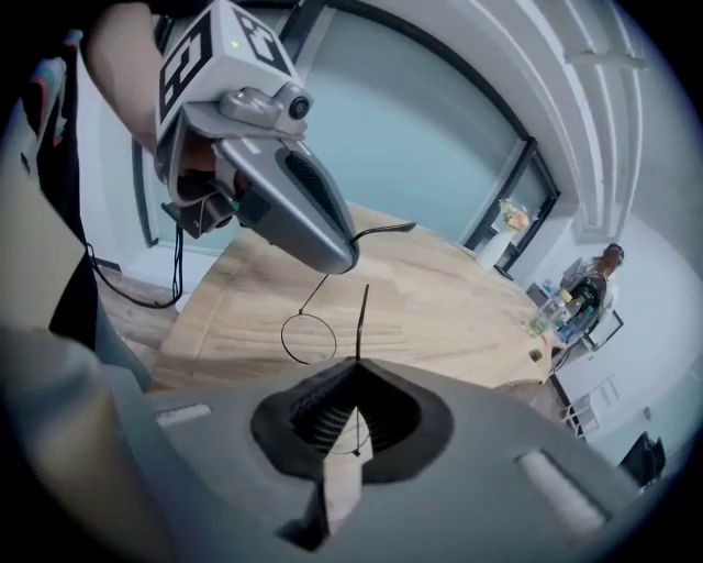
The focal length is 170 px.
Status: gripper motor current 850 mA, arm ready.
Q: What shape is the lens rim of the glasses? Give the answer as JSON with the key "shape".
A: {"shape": "round"}
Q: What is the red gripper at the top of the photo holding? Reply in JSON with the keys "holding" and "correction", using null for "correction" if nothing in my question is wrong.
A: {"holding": "a pair of thin-framed glasses", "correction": "the gripper is grey, not red"}
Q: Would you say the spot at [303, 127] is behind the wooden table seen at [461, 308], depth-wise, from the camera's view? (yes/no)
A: no
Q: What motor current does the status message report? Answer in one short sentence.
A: The gripper motor current is 850 mA.
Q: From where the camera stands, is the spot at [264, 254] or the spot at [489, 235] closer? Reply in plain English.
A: Of the spot at [264, 254] and the spot at [489, 235], nearest the camera position is the spot at [264, 254].
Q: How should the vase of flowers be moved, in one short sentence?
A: Grip the vase gently around its body and keep it upright so it doesn't tip over.
